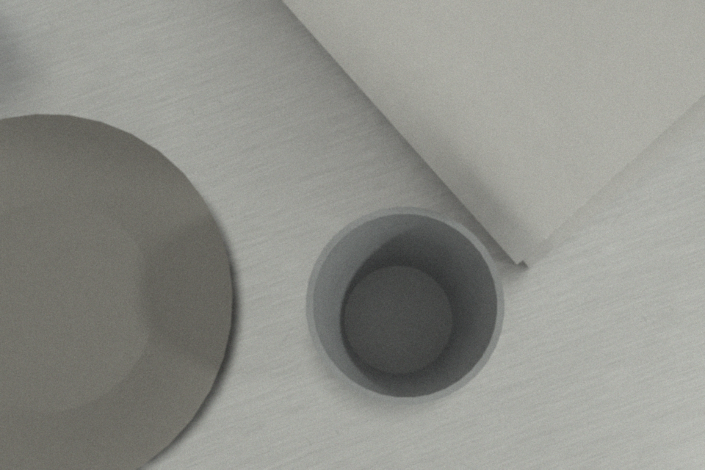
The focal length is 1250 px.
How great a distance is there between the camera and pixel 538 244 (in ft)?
1.735

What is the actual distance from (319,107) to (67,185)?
12.6cm

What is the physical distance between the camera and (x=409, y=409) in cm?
59.0

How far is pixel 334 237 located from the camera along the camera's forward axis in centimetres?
51.6

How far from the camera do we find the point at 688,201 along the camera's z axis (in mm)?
604

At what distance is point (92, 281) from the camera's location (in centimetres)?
59.5

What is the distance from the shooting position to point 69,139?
59.1 centimetres

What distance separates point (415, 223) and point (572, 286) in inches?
4.28

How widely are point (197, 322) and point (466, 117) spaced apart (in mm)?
179

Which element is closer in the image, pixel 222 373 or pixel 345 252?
pixel 345 252

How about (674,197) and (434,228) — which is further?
(674,197)

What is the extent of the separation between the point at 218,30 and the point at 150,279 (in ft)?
0.417

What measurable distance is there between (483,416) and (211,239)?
15.2 centimetres

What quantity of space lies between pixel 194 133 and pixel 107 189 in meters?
0.050

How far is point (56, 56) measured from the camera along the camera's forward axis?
61.5 cm

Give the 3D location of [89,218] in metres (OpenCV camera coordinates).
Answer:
(-0.125, -0.008, 0.599)

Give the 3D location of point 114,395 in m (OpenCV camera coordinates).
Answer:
(-0.111, 0.075, 0.586)

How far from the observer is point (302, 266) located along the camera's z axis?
60.0cm

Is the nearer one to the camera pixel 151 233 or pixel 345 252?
pixel 345 252

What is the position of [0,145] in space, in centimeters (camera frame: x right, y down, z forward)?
(-16.6, -4.2, 59.1)

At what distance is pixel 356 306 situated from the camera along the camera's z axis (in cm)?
59.3
